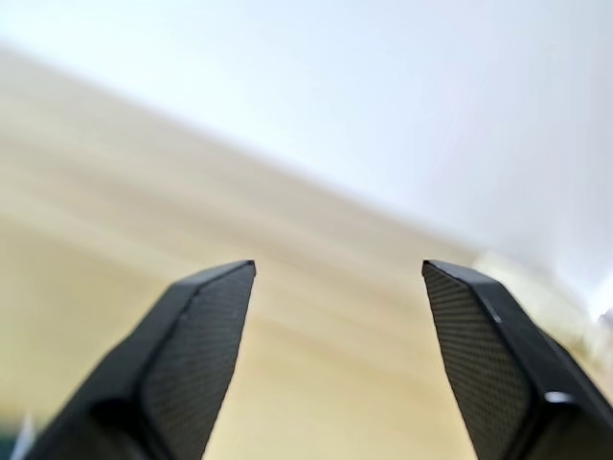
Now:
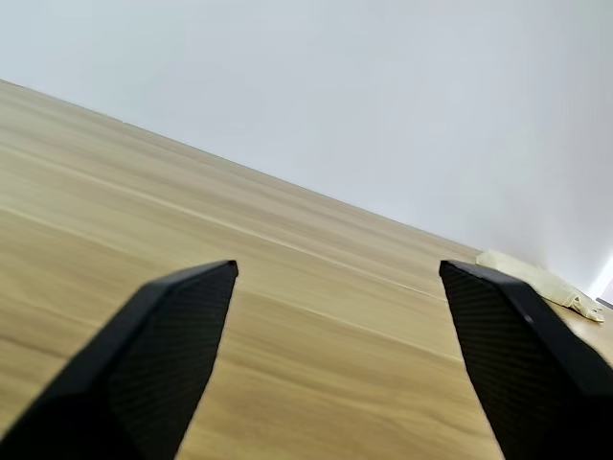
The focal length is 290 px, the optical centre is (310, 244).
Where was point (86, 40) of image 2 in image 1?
out of view
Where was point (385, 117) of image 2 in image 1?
[382, 98]
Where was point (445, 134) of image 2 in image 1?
[458, 124]
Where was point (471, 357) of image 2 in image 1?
on the gripper
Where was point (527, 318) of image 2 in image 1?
on the gripper
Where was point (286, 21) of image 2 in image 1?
out of view
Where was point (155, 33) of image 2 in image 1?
out of view
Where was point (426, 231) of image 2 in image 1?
[425, 240]
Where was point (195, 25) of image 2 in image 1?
out of view
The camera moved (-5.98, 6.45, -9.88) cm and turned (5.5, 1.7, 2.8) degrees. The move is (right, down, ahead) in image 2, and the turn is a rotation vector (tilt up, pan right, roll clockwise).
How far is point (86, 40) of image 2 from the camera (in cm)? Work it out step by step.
In image 1: out of view, so can't triangulate
Depth by eye ≈ 52.3 cm
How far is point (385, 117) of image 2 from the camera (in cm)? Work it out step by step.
In image 1: (382, 98)
Lens distortion: small
Without the rotation = (382, 98) rotated by (-5.5, -1.7, -2.8) degrees = (364, 129)
Shift in x = 364 − 385 = -21 px
Pixels from centre = 364 − 310 = 54 px
Depth = (focal length × move right − pixels from centre × move ahead) ÷ shift = (290 × (-5.98) − 54 × (-9.88)) ÷ (-21) = (-1734.2 − (-533.52)) ÷ (-21) = -1200.68 ÷ (-21) = 57.2 cm
